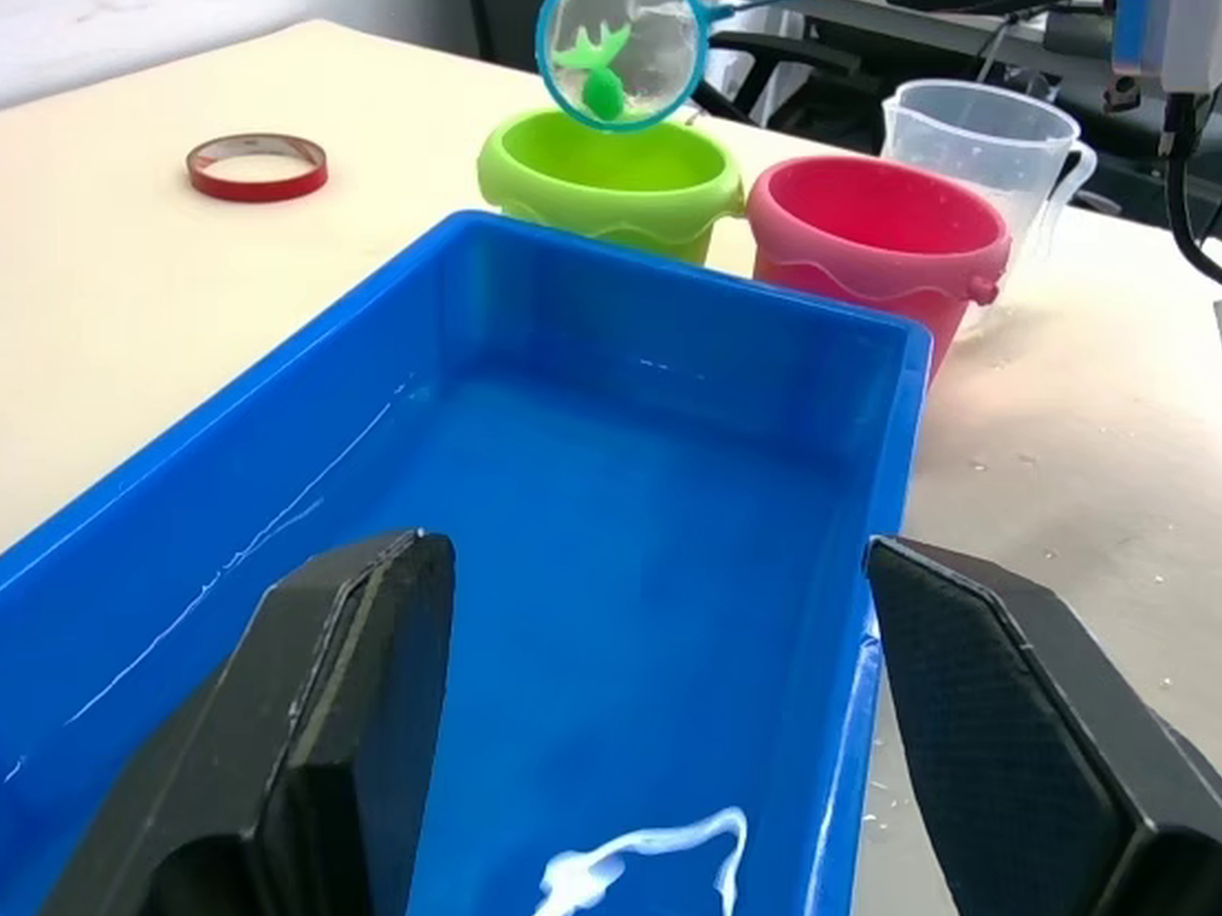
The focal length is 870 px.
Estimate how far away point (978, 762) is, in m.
0.072
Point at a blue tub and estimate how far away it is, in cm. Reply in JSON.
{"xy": [657, 452], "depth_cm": 34.0}
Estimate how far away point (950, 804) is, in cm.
7.8
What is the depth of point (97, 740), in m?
0.217
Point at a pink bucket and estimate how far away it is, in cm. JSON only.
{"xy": [839, 254], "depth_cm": 35.9}
